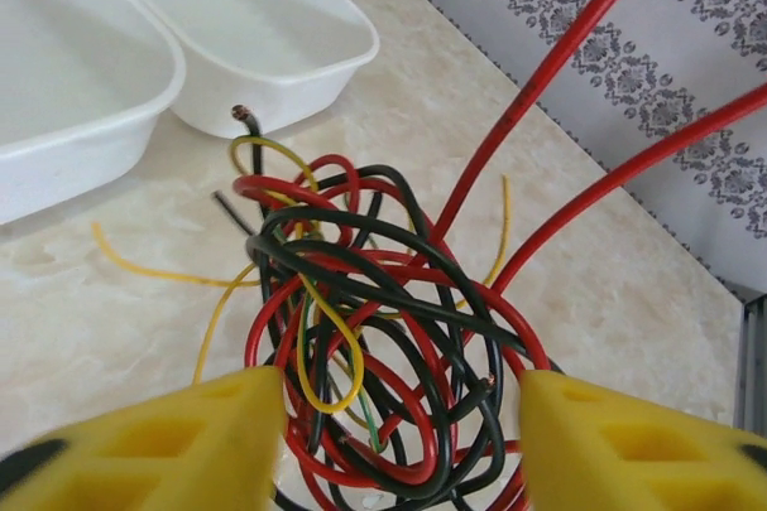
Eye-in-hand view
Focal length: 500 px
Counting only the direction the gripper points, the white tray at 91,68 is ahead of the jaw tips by 222 mm.
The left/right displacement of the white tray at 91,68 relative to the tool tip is 179 mm left.
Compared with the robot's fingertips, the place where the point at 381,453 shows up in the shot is lower.
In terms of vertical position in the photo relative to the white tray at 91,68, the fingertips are further down.
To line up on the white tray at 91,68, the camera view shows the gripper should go up.
